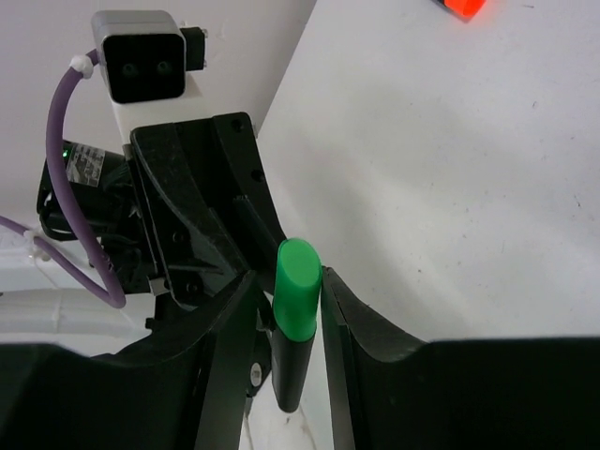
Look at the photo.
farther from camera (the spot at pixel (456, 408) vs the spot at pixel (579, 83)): the spot at pixel (579, 83)
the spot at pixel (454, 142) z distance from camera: 12 inches
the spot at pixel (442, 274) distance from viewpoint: 11 inches
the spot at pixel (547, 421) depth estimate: 1 inch
